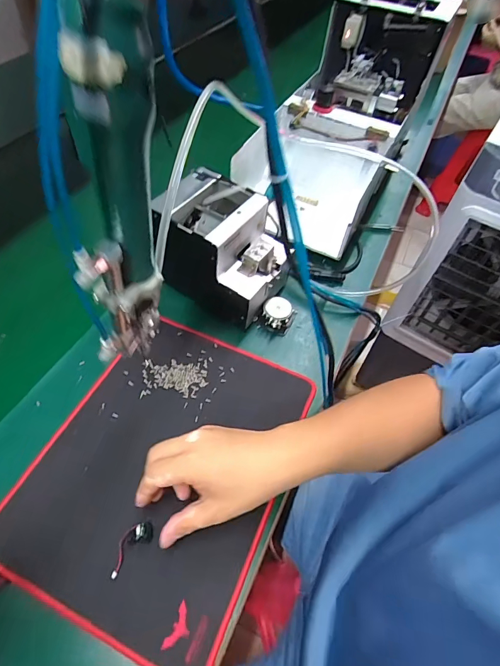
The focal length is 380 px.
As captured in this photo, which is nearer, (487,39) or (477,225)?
(477,225)

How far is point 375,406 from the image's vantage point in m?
0.404

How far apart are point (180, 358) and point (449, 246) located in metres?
0.592

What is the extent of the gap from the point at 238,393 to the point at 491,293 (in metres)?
0.613

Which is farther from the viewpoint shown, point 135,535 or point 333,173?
point 333,173

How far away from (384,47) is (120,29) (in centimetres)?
76.4

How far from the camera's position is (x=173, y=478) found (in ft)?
1.169

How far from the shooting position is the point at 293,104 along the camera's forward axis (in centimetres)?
67.7

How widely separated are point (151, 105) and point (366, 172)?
0.593 metres

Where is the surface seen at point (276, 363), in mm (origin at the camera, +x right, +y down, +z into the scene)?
(36, 43, 549)

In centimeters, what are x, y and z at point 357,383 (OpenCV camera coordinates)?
(35.3, 16.3, 128.6)

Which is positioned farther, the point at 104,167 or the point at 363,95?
the point at 363,95

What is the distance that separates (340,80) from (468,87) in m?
1.218

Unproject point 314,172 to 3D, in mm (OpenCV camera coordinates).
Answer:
(123, -307, 726)

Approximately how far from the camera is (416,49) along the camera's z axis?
701 mm

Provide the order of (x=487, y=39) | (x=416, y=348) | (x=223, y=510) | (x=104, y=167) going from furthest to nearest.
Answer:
(x=487, y=39) → (x=416, y=348) → (x=223, y=510) → (x=104, y=167)

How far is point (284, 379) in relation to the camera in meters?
0.531

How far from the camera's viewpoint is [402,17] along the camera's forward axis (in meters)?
0.655

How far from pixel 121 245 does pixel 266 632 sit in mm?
883

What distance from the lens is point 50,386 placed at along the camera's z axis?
1.634 feet

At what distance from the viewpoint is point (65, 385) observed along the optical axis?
50.1cm

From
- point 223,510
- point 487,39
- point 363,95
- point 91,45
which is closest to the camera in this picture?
point 91,45

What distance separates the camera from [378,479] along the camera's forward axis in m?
0.409
